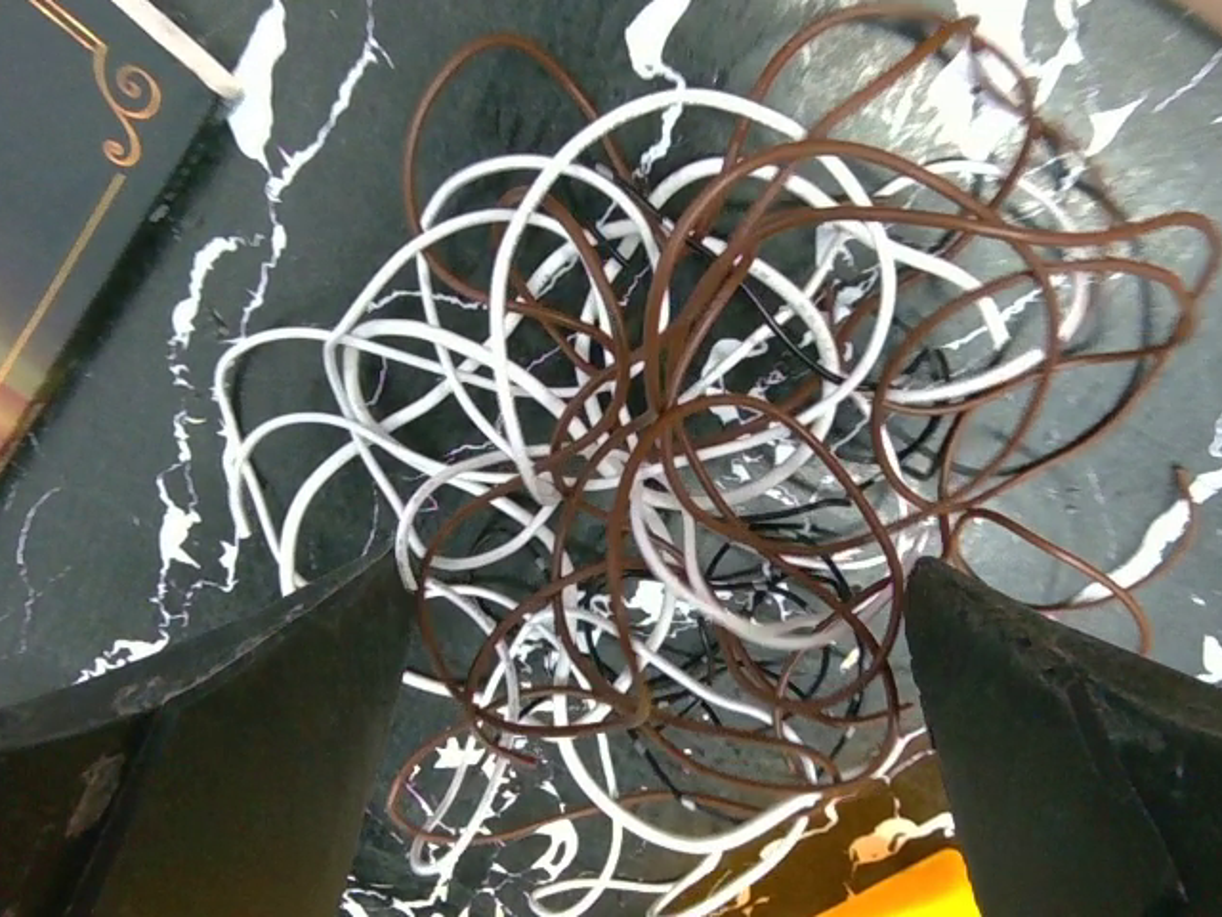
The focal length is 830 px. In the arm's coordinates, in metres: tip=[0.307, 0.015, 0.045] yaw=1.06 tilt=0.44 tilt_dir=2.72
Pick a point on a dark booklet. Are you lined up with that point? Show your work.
Dark booklet: pixel (42, 109)
Spot straight below the gripper: (659, 503)
Gap right in the image ≈ -0.106 m
Gap up in the image ≈ 0.075 m
Image right, in the arm's axes = (cos(yaw), sin(yaw)) = (cos(1.06), sin(1.06)) = (0.489, 0.872)
Image up, in the arm's axes = (-sin(yaw), cos(yaw)) = (-0.872, 0.489)
Move = gap right · image right + gap up · image up = -0.106 · (0.489, 0.872) + 0.075 · (-0.872, 0.489) = (-0.117, -0.056) m
New position = tip + move = (0.307, 0.015) + (-0.117, -0.056) = (0.190, -0.041) m
Distance to move = √((-0.117)² + (-0.056)²) = 0.130 m
Lined up (within 0.02 m)? 0.130 ≥ 0.02, so no
